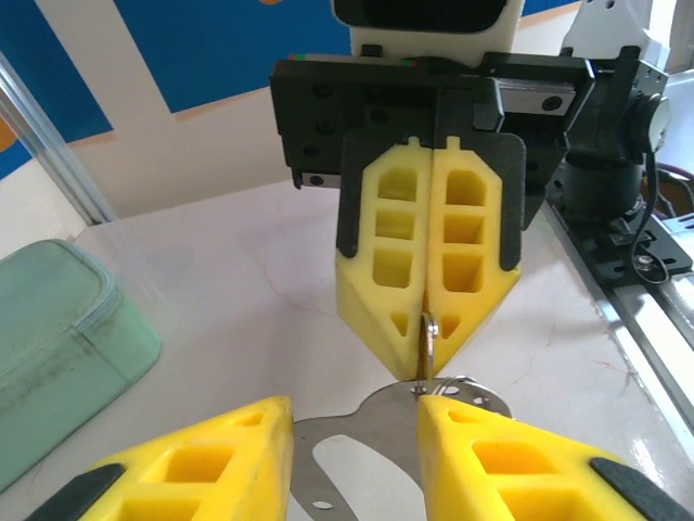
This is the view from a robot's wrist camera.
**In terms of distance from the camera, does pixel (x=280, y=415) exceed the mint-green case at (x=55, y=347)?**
No.

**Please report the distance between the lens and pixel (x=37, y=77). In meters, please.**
0.676 m.

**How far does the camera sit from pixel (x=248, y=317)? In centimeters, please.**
43.8 cm.

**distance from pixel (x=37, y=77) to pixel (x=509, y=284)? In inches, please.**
32.9 in.

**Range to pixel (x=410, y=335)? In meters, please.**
0.110 m.

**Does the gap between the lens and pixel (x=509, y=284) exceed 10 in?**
No.

